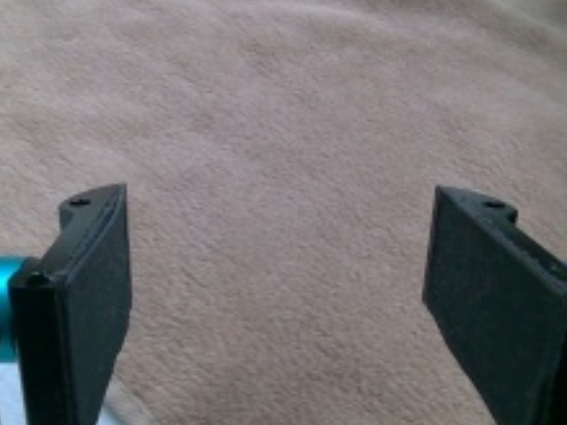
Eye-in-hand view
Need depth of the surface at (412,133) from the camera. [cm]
25.0
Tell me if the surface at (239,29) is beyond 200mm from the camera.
yes
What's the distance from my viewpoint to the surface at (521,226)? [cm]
23.1
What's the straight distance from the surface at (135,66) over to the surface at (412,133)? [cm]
12.4
